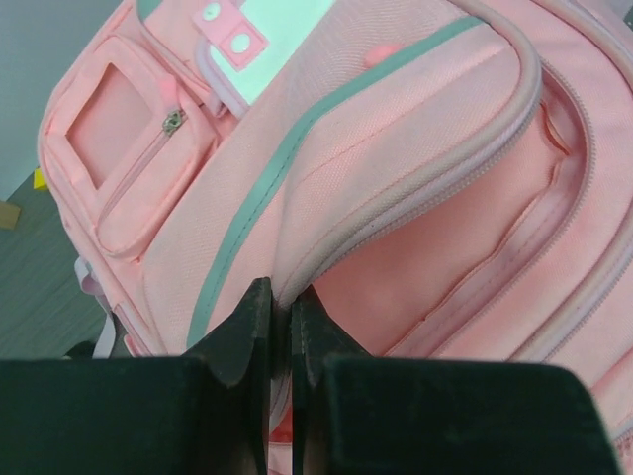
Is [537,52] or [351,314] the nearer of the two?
[537,52]

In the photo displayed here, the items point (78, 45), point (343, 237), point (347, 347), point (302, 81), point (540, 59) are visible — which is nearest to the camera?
point (347, 347)

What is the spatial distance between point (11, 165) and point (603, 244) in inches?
24.79

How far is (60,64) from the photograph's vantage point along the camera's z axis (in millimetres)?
466

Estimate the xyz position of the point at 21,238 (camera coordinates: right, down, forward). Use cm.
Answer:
(-37.0, 0.2, 50.6)

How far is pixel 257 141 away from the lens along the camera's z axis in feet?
0.64

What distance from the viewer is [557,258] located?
17.1 centimetres

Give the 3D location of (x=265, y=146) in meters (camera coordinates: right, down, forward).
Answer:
(-0.023, -0.041, 0.191)

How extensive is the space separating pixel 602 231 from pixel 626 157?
0.03 m

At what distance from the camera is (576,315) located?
166 mm

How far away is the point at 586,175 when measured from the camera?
17.0cm

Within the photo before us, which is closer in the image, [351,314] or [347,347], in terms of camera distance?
[347,347]

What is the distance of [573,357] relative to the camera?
0.560 feet

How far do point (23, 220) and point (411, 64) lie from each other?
53.7 cm

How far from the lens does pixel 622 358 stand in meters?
0.18

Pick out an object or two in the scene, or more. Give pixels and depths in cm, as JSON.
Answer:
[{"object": "student bag", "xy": [421, 198], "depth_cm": 13.6}]

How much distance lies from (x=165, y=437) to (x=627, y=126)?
0.20 meters

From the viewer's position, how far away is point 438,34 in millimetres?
167
